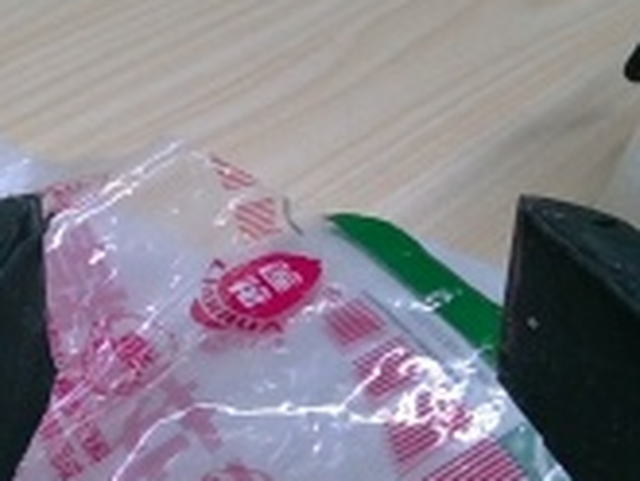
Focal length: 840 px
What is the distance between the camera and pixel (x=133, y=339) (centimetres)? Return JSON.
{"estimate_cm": 17.0}

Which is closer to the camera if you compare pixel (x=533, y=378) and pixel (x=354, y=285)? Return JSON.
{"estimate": "pixel (x=533, y=378)"}

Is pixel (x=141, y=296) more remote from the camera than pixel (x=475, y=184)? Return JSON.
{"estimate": false}

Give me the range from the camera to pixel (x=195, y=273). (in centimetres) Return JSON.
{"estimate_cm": 18.2}

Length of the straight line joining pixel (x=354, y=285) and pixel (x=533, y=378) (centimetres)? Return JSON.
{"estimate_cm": 8.7}

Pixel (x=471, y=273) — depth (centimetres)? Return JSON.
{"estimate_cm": 18.3}

